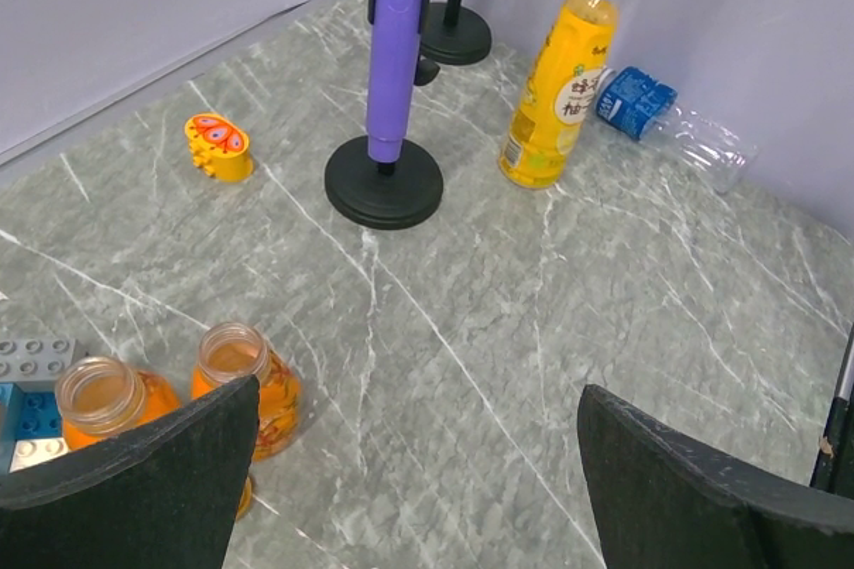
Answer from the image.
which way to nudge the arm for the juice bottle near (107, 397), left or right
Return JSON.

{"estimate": "left"}

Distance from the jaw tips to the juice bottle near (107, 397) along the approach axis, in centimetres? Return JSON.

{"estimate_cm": 7.8}

